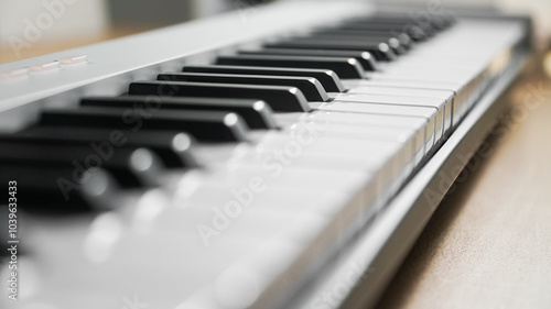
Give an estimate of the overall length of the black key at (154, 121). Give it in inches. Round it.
3 in

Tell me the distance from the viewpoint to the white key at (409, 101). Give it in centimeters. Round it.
47 cm

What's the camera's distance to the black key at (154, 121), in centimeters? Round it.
40 cm

